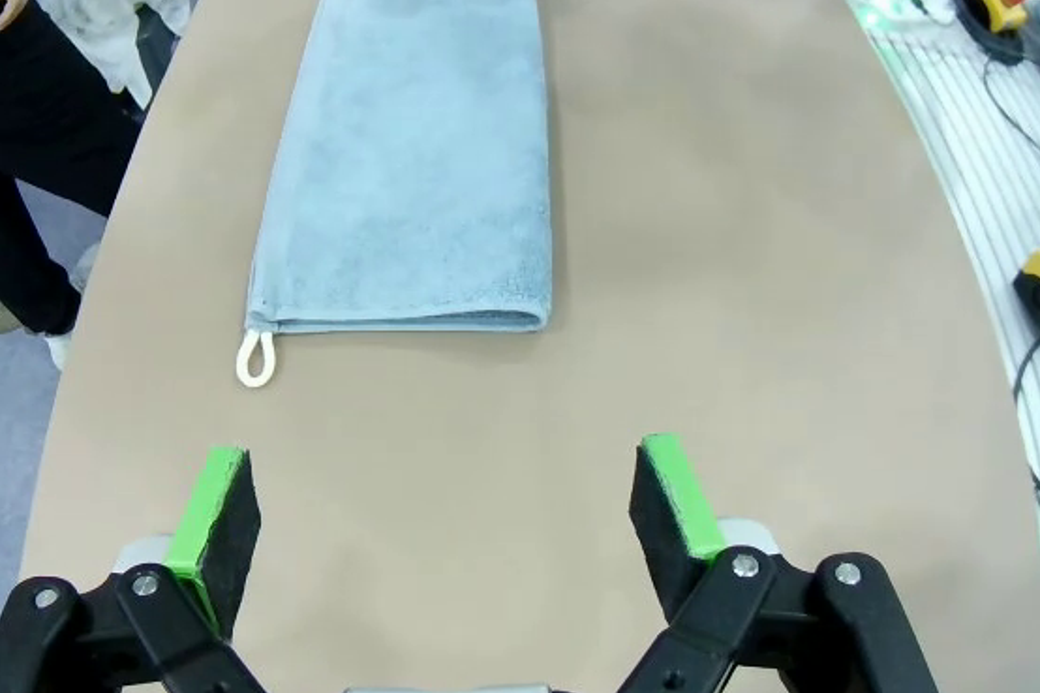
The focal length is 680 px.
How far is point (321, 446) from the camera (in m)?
0.336
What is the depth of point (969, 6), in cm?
75.6
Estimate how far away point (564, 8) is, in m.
0.516
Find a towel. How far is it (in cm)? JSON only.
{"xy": [406, 222], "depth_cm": 40.6}
